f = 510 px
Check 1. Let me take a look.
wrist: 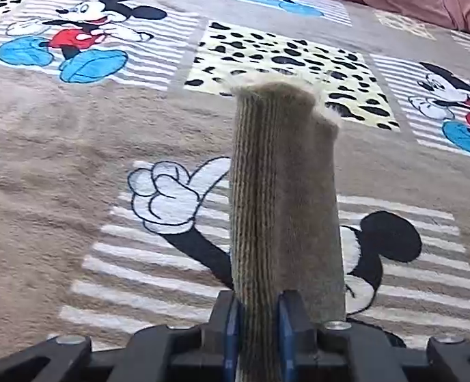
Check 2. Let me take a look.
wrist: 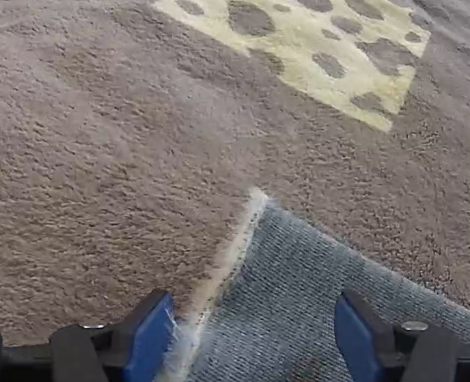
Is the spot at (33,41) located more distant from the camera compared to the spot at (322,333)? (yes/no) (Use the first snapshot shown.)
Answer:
yes
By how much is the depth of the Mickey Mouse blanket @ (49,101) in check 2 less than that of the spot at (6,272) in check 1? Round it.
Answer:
11 cm
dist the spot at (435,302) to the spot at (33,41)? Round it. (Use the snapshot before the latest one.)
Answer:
59 cm
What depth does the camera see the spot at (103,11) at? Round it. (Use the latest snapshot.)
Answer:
25 cm
